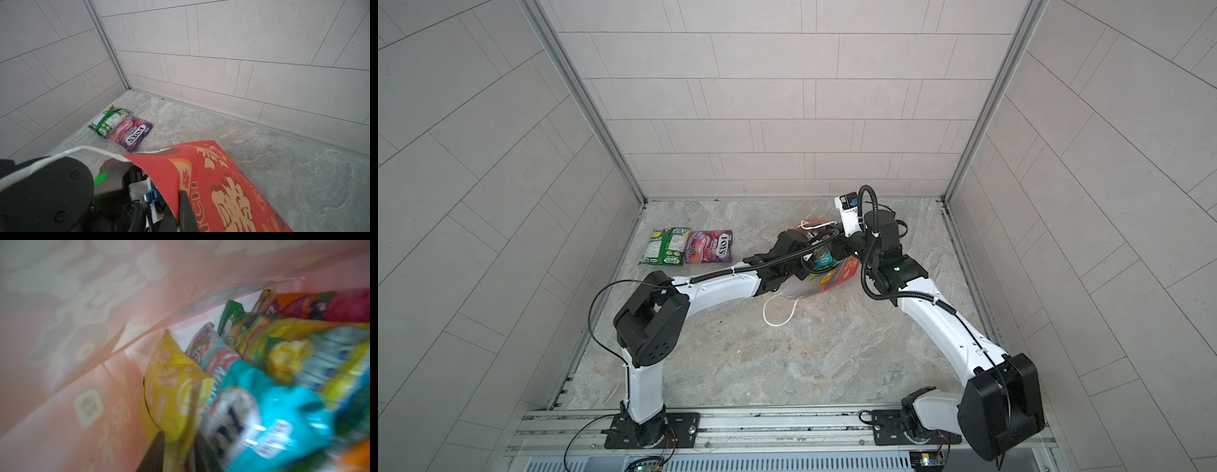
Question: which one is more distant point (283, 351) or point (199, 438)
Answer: point (283, 351)

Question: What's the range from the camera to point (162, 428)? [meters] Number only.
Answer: 0.087

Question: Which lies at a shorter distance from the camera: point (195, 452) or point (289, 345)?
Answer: point (195, 452)

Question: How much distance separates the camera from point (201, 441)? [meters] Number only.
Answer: 0.080

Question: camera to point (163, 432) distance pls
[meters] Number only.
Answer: 0.089

